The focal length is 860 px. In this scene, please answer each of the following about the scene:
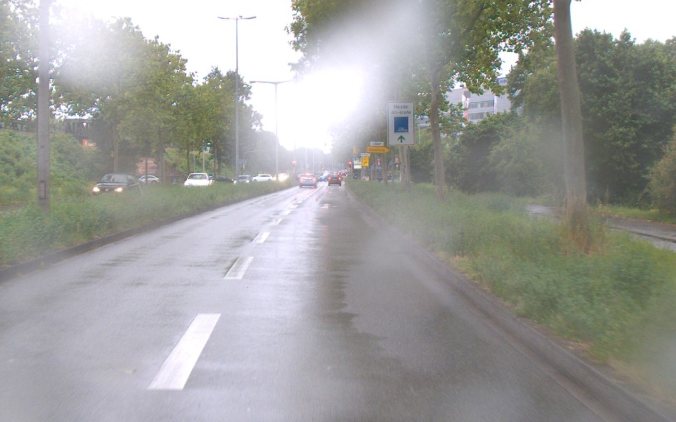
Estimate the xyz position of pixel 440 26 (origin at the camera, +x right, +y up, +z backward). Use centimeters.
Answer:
(327, 559, -2734)

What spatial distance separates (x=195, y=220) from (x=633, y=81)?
17.7m

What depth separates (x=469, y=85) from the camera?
39.5m

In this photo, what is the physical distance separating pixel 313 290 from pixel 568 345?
432cm

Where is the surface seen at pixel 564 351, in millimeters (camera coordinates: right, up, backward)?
(1810, -1069, -7058)

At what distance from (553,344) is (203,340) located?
9.80ft

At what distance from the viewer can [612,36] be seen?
3446cm

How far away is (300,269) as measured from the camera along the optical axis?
1287cm

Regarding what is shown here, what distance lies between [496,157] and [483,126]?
535 centimetres

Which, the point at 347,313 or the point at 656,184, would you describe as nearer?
the point at 347,313

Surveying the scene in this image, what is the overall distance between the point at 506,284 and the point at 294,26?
31.2 m

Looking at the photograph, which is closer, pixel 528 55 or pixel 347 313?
pixel 347 313

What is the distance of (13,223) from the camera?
1318 centimetres

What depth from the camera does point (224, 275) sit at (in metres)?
12.0

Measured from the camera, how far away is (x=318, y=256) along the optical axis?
14672mm

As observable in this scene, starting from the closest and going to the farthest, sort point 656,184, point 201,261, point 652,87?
point 201,261
point 656,184
point 652,87

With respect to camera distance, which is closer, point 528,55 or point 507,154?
point 528,55

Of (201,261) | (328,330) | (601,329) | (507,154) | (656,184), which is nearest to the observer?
(601,329)

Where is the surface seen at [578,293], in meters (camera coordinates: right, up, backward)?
(2.17, -0.71, -7.97)

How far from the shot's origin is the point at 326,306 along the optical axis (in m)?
9.48

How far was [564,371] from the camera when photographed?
6.76 metres

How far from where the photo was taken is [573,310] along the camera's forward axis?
7.33 metres

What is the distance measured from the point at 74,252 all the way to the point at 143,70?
142ft
